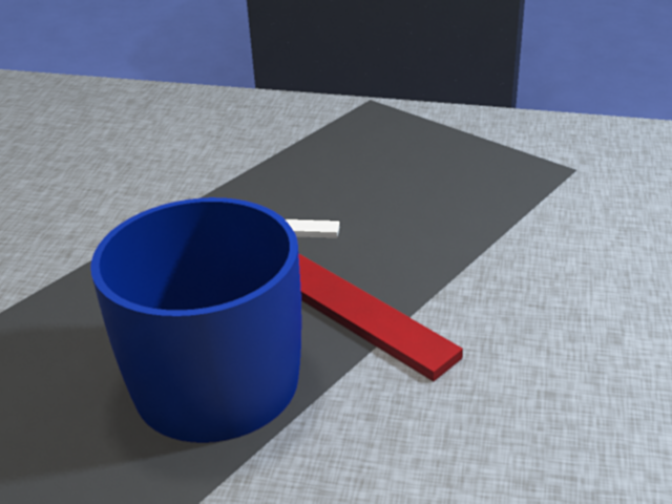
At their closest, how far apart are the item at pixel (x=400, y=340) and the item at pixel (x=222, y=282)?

37 mm

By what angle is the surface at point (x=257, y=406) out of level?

84 degrees

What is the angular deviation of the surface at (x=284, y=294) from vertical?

0 degrees

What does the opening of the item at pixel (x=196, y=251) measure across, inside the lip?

99 mm

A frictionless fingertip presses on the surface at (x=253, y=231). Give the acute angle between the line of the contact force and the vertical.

89 degrees

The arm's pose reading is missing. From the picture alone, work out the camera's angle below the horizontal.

36 degrees

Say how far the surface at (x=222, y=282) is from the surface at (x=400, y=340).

115 mm

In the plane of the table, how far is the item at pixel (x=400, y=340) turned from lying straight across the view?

46 degrees

